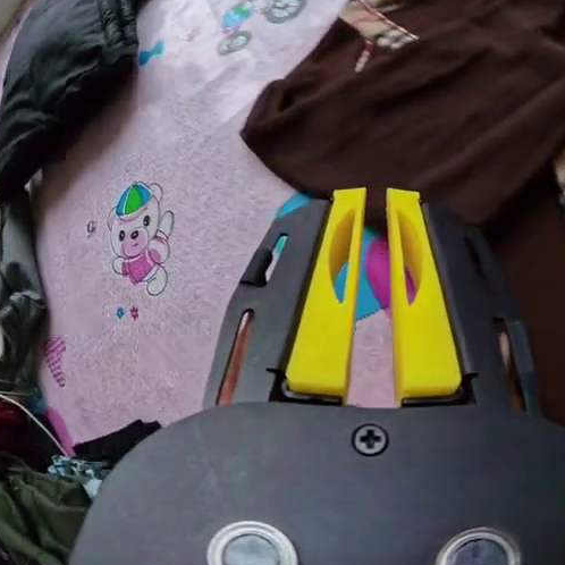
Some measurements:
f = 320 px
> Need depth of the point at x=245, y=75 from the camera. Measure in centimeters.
Close to 33 cm.
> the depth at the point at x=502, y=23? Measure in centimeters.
Roughly 19 cm from the viewpoint.
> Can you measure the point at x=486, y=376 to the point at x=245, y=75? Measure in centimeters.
Just about 39 cm.
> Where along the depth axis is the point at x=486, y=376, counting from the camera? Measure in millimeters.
61 mm or so.
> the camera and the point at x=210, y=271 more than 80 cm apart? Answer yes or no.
No
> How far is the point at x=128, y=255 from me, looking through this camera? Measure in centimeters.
Looks like 41 cm.
